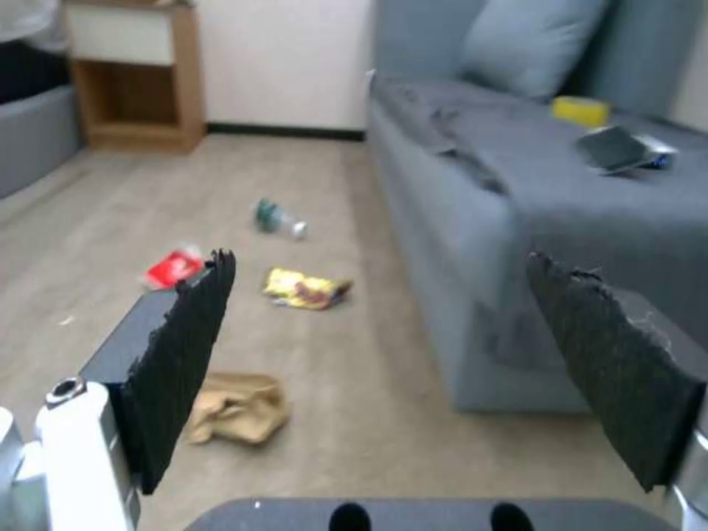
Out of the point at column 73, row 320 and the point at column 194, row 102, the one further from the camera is the point at column 194, row 102.
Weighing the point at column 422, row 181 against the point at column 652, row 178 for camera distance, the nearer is the point at column 652, row 178.
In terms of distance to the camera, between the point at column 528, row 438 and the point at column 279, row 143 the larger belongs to the point at column 279, row 143.
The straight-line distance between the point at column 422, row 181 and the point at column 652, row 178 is 14.6 in.
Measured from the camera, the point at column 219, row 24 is 65.4 in away.
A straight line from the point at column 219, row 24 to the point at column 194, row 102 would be 11.9 in long.
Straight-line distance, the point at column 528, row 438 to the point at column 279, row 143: 60.3 in.
